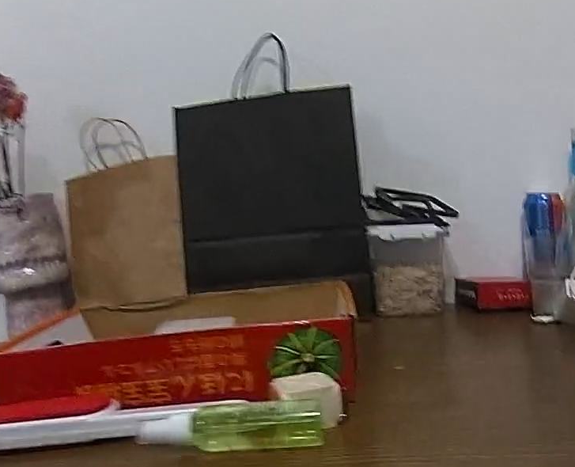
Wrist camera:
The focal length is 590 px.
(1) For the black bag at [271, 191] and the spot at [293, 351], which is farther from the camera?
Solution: The black bag at [271, 191] is more distant.
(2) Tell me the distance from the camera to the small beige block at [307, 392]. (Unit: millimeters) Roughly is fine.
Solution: The camera is 405 millimetres from the small beige block at [307, 392].
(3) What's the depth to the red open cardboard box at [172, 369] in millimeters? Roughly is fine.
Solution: About 462 millimetres.
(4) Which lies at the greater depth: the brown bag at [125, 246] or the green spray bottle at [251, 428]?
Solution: The brown bag.
